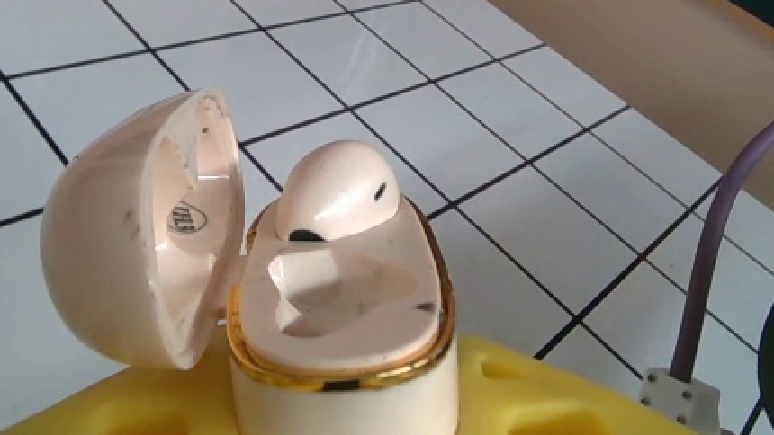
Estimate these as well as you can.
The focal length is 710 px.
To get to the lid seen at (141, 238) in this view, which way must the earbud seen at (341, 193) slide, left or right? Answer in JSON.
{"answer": "left"}
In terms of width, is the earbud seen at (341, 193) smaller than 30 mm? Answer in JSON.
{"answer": true}
